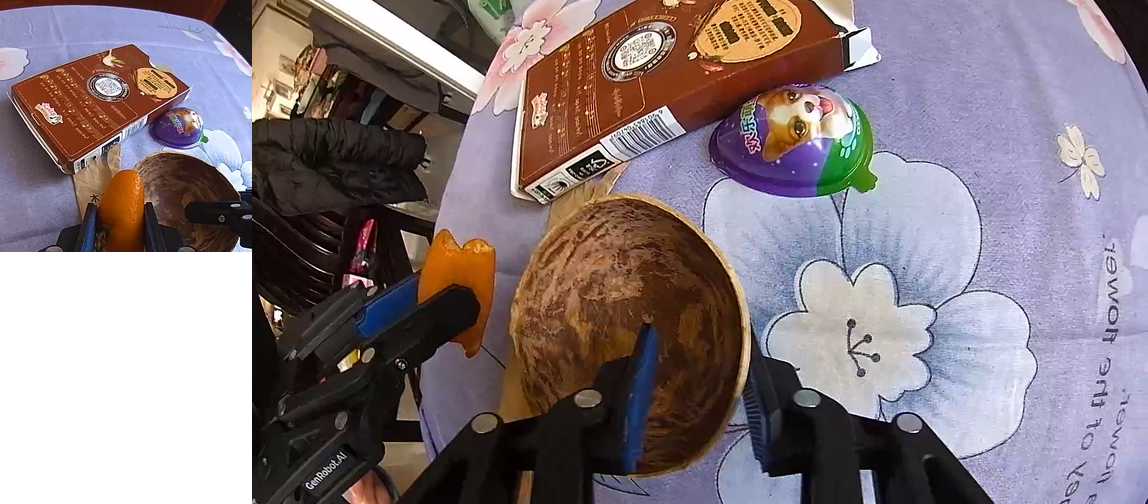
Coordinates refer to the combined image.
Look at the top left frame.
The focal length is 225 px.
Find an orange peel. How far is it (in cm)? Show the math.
Pixel: (124, 205)
Opposite edges: (99, 219), (143, 220)
Apparent size = sqrt((143 - 99)^2 + (220 - 219)^2) = 44 px
True size ≈ 2.2 cm
Depth = focal length * true size / apparent size = 225 * 2.2 / 44 = 11.3 cm
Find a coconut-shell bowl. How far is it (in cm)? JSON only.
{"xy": [182, 180], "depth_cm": 20.3}
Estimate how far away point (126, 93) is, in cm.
22.2
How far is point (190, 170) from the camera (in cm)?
20.2
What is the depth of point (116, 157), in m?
0.203
